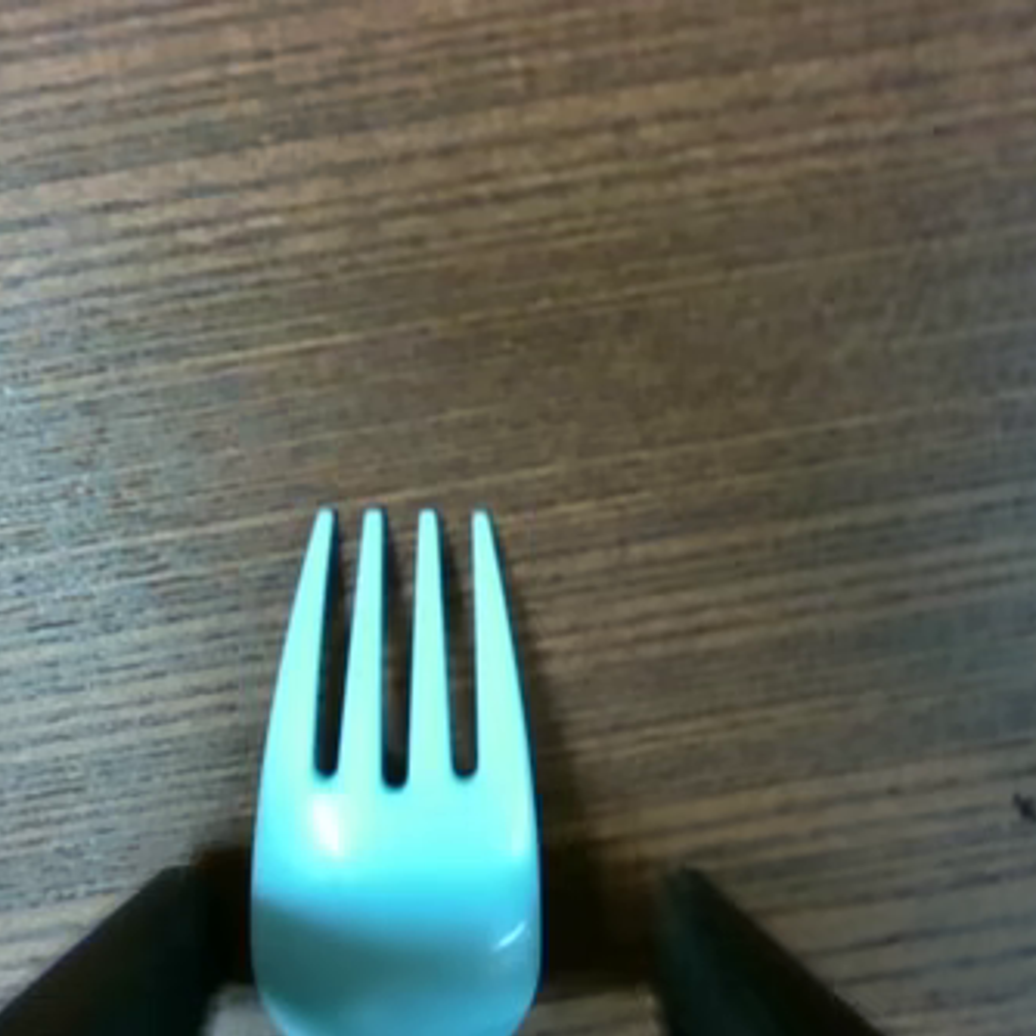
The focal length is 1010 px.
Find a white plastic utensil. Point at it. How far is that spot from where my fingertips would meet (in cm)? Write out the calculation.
Where the fingertips would meet: pixel (428, 917), depth ≈ 9.5 cm
White plastic utensil: pixel (392, 866), depth ≈ 9.4 cm
Forward = object depth - fingertip depth = 9.4 - 9.5 = -0.1 cm
Right of the fingertips ≈ -0.3 cm
Down from the fingertips ≈ -0.5 cm
Distance = sqrt(forward^2 + right^2 + down^2) = sqrt((-0.1)^2 + (-0.3)^2 + (-0.5)^2) = 0.6 cm
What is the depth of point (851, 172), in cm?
9.4
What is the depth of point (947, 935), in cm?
10.1
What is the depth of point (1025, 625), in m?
0.097
